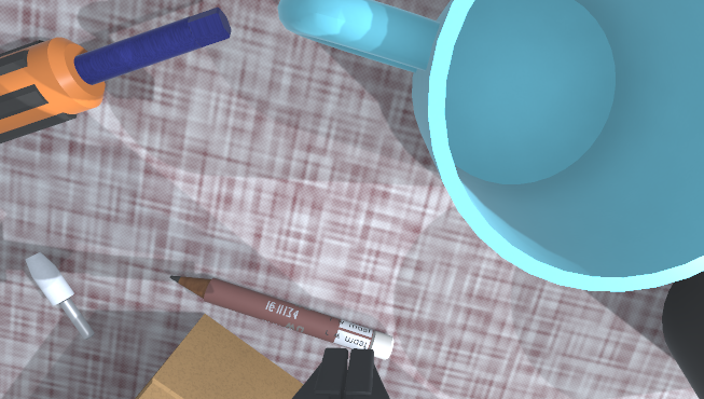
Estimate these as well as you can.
Which lies at the greater depth: the mug at (x=615, y=97) or the plug at (x=57, y=290)? -> the plug
Could you figure out which of the screwdriver at (x=51, y=82) and the pen at (x=288, y=315) is farther away? -> the pen
What distance separates point (x=275, y=8) from the camera? Give it in centimetres. -> 17.0 cm
Give me the direct distance from point (x=383, y=373) to the pen at (x=288, y=315). Give it in centimetres. -> 4.8 cm
